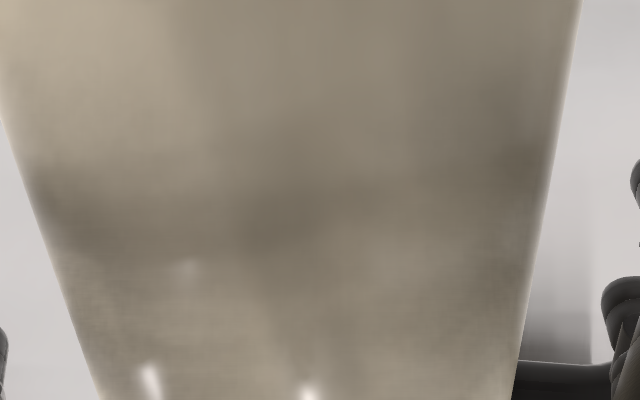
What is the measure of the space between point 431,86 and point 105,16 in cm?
5.0

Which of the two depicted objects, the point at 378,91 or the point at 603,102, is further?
the point at 603,102

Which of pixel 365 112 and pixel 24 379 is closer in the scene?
pixel 365 112

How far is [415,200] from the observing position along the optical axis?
0.085 m

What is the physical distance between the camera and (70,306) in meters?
0.115

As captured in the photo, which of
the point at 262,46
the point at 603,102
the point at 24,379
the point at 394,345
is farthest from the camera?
the point at 24,379

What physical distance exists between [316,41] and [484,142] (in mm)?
36

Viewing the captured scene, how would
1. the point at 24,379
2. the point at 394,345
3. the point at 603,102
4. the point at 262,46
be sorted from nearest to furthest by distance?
the point at 262,46, the point at 394,345, the point at 603,102, the point at 24,379

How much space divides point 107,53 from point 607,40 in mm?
389

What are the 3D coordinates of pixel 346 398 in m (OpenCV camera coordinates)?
(0.005, 0.038, 0.096)

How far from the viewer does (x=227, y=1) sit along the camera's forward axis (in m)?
0.070

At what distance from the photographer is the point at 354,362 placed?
9.4 centimetres

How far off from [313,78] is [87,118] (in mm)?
38

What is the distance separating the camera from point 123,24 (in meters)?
0.074

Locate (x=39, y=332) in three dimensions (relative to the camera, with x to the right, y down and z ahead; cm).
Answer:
(-28.3, 13.4, 50.5)

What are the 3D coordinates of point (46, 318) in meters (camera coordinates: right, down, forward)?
(-0.273, 0.118, 0.499)

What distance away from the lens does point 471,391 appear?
0.362 ft

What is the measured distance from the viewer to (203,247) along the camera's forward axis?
0.279 feet

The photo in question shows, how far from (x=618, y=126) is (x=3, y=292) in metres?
0.573

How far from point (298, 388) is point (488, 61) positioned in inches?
2.67

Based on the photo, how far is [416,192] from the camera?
0.085 metres

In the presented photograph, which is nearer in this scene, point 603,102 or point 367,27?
point 367,27

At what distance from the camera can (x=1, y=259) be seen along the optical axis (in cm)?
48.8
